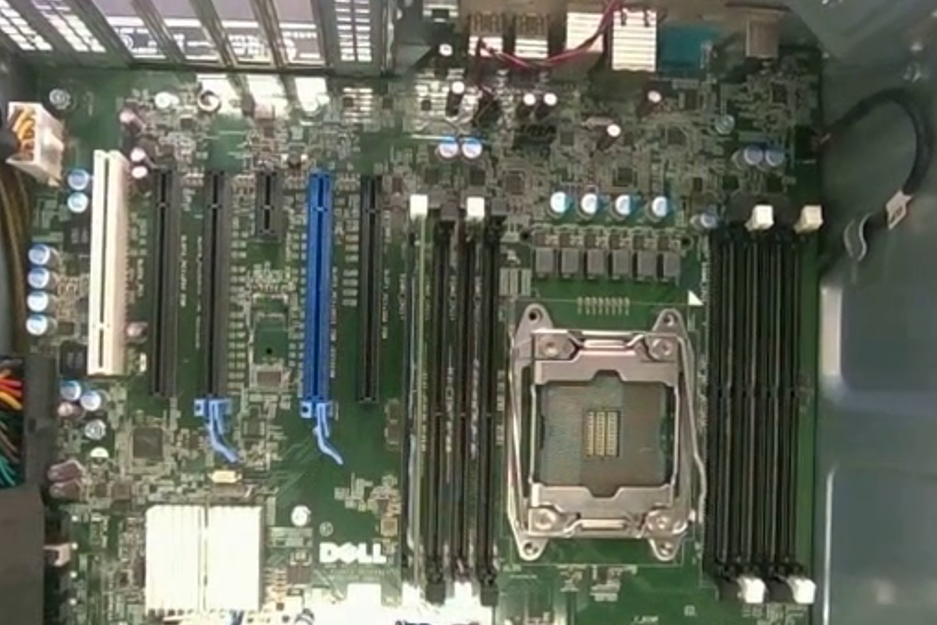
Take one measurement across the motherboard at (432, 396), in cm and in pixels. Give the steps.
Actual size ≈ 30.6 cm
Edge pixels: (62, 392), (812, 402)
Apparent size = √((812 − 62)² + (402 − 392)²) = 750 px
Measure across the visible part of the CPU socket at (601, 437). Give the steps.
Actual size ≈ 8.4 cm
Edge pixels: (601, 331), (601, 539)
Apparent size = 539 − 331 = 208 px
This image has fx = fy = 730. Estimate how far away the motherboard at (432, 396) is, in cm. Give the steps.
Distance = focal length × actual size ÷ apparent size = 730 × 30.6 ÷ 750 = 29.8 cm
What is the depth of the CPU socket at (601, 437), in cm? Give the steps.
Distance = focal length × actual size ÷ apparent size = 730 × 8.4 ÷ 208 = 29.5 cm
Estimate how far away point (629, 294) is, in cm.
30.1
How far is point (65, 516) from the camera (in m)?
0.29
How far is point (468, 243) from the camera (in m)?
0.29
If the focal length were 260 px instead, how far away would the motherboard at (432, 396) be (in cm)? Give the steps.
Distance = focal length × actual size ÷ apparent size = 260 × 30.6 ÷ 750 = 10.6 cm
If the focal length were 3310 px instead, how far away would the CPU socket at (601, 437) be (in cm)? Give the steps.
Distance = focal length × actual size ÷ apparent size = 3310 × 8.4 ÷ 208 = 133.7 cm
